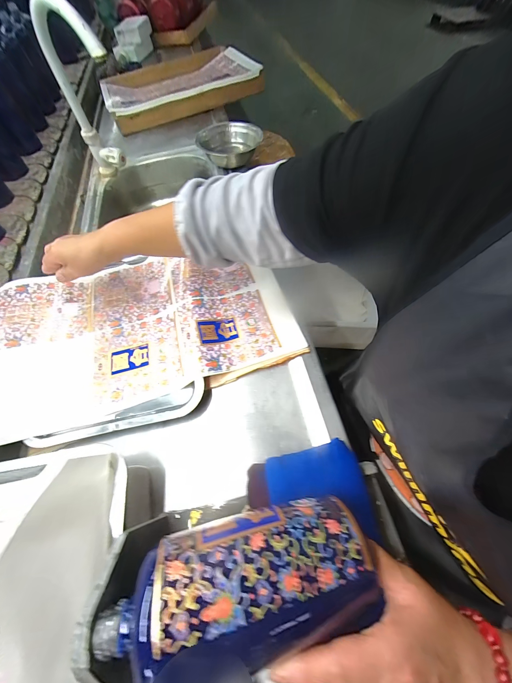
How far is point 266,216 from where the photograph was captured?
0.851 feet

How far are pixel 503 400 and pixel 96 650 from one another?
0.972 feet

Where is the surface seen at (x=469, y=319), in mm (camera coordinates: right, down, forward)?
(140, -14, 159)

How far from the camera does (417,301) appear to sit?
7.70 inches

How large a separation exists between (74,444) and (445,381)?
412 millimetres

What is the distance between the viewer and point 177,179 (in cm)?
73.3

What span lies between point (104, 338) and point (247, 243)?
0.292m

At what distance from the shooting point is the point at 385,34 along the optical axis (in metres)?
0.370

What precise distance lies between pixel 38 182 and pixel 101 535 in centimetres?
84.1

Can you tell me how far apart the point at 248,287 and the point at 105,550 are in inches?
14.63

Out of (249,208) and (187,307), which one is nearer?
(249,208)

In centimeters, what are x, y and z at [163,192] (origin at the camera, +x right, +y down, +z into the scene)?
(-29.6, -47.8, 77.7)

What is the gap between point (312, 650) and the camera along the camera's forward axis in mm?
159

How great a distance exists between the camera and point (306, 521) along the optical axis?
189 mm

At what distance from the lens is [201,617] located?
14.5 cm

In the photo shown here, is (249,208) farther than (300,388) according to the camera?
No

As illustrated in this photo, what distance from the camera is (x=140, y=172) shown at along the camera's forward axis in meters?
0.714

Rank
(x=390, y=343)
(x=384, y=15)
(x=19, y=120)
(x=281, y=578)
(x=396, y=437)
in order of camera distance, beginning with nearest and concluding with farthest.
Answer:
(x=281, y=578)
(x=396, y=437)
(x=390, y=343)
(x=384, y=15)
(x=19, y=120)

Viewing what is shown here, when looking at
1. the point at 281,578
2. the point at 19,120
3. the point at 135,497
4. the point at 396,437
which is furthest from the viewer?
the point at 19,120

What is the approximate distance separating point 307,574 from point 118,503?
18.7 cm

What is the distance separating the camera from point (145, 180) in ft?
2.431

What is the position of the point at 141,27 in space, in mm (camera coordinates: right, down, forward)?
(-546, -1504, 1159)

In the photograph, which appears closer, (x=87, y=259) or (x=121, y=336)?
(x=87, y=259)
